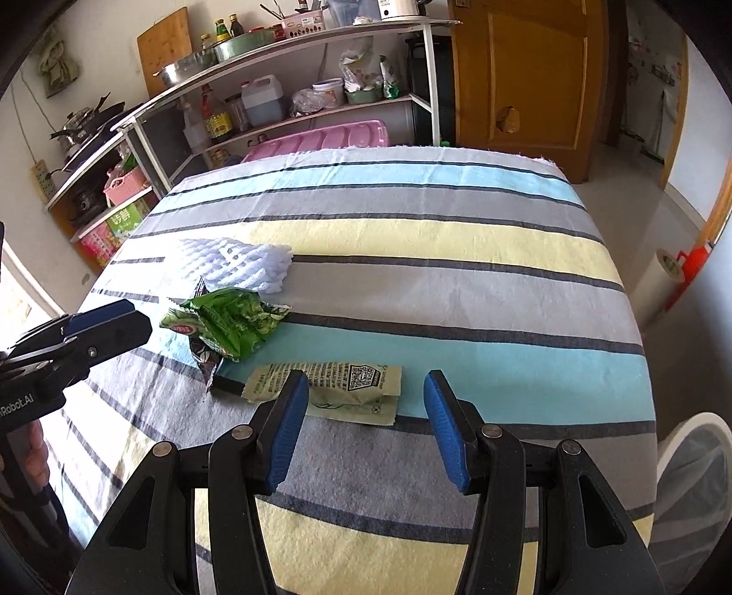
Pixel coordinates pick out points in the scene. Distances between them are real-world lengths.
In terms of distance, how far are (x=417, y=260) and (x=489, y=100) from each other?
3.473 feet

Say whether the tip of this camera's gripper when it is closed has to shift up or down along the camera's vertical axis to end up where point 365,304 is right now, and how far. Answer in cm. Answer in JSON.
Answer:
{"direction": "up", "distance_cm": 3.8}

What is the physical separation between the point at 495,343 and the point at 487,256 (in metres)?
0.07

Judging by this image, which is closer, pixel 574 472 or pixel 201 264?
pixel 574 472

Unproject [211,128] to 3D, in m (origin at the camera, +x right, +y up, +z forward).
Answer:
(-0.646, 0.758, 0.887)

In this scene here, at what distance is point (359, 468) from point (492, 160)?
1.021 feet

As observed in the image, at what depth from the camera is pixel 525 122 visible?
0.83m

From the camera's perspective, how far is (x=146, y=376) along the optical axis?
160 mm

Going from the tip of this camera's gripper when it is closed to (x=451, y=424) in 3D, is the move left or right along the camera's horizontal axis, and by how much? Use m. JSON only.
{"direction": "right", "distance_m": 0.027}

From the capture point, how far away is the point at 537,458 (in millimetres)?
66

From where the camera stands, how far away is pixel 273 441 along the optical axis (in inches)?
2.92

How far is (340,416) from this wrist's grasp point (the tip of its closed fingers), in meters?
0.02

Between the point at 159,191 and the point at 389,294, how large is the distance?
1.09m

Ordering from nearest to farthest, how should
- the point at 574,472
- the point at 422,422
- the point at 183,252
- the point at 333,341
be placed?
the point at 574,472 < the point at 422,422 < the point at 333,341 < the point at 183,252

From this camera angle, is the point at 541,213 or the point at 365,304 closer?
the point at 365,304

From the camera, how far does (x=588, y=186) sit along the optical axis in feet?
3.44

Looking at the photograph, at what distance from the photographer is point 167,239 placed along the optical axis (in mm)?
274

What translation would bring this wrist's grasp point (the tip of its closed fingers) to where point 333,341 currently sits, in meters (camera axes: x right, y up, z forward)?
(-0.018, 0.018, 0.027)

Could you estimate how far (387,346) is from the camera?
0.15 m

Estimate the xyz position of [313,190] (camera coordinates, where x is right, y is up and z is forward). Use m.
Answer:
(-0.051, 0.118, 0.265)

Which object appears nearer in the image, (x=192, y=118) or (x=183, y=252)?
(x=183, y=252)

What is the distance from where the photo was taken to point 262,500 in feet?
0.35

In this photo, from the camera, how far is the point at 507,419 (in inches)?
4.50

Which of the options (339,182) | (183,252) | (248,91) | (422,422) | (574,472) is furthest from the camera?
(248,91)

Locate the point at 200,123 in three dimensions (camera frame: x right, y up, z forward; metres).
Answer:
(-0.684, 0.770, 0.839)

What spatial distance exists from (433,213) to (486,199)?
54 millimetres

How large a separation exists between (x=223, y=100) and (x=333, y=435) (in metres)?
1.34
